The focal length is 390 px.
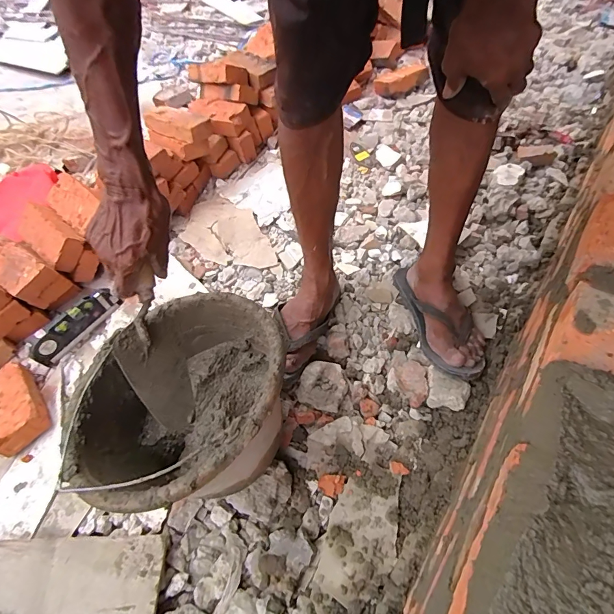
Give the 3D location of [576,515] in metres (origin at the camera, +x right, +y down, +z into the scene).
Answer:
(0.171, 0.132, 0.245)

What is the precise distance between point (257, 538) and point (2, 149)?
132.8 cm

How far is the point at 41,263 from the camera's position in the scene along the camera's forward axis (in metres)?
0.749

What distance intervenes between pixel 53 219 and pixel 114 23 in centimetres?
57.9

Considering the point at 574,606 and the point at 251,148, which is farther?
the point at 251,148

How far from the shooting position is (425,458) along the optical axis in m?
0.612

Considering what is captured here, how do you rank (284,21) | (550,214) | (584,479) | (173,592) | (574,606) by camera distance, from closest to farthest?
1. (574,606)
2. (584,479)
3. (284,21)
4. (173,592)
5. (550,214)

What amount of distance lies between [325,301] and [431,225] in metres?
0.232

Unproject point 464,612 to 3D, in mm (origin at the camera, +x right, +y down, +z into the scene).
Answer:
(95, 184, 234)

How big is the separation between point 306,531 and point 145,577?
8.93 inches

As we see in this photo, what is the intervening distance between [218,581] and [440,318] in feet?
1.718

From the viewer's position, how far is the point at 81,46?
33.8cm

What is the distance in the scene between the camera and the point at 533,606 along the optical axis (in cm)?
22.0

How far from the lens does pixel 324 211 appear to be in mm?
620

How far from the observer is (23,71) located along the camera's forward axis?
150.8 centimetres

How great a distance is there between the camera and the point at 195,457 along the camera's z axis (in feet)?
1.772

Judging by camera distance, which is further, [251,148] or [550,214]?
[251,148]

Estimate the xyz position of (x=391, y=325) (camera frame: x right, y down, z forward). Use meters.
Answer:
(0.169, 0.037, 0.772)

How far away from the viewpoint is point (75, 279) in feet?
2.696

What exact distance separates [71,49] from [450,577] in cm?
56.5

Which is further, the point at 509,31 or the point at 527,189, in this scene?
the point at 527,189

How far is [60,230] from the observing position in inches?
29.92

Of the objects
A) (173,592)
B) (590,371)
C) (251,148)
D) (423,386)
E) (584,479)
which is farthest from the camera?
(251,148)
